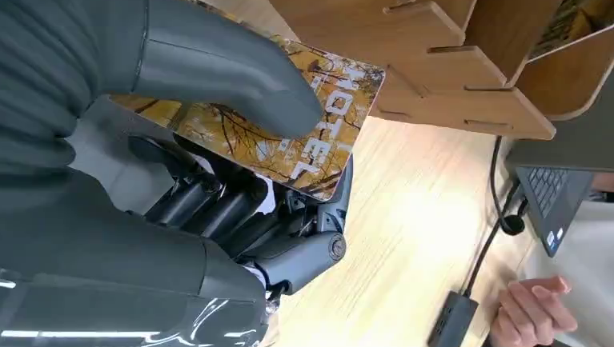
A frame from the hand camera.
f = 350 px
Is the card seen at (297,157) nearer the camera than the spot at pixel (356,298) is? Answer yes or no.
Yes

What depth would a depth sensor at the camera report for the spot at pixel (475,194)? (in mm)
About 436 mm

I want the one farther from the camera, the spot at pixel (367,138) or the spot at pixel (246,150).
The spot at pixel (367,138)

